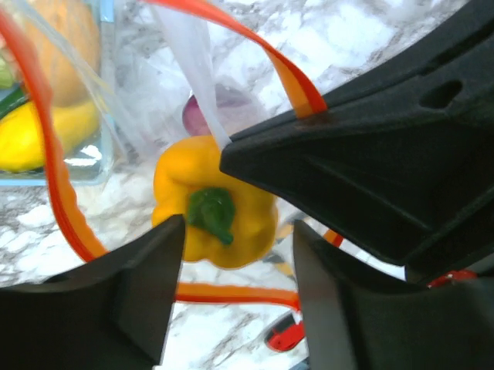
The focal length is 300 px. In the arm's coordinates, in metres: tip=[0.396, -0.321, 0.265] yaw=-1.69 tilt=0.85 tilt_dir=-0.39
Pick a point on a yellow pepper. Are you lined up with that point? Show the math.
Yellow pepper: pixel (230, 215)
Going straight down, the gripper lands at: (232, 224)
Error right in the picture ≈ -0.002 m
Error up in the picture ≈ 0.005 m
Picture right, in the arm's axes = (cos(yaw), sin(yaw)) = (cos(-1.69), sin(-1.69)) = (-0.119, -0.993)
Picture up, in the arm's axes = (-sin(yaw), cos(yaw)) = (0.993, -0.119)
Move = error right · picture right + error up · picture up = -0.002 · (-0.119, -0.993) + 0.005 · (0.993, -0.119) = (0.005, 0.001) m
Goal = tip + move = (0.396, -0.321) + (0.005, 0.001) = (0.401, -0.320) m
Length of the move = √(0.005² + 0.001²) = 0.005 m
Lined up (within 0.02 m)? 0.005 < 0.02, so yes
